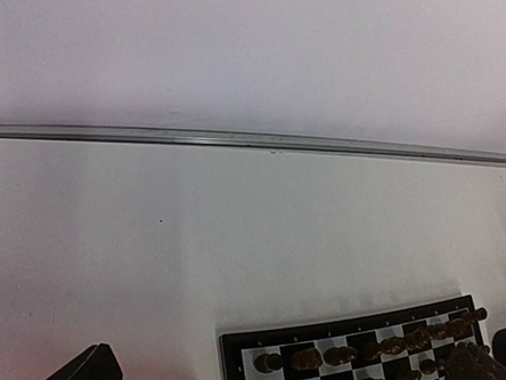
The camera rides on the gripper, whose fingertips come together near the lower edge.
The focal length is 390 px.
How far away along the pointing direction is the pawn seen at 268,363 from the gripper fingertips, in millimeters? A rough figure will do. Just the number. 124
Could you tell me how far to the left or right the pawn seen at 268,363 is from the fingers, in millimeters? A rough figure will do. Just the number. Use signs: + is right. -11
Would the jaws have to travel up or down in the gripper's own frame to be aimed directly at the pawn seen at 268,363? down
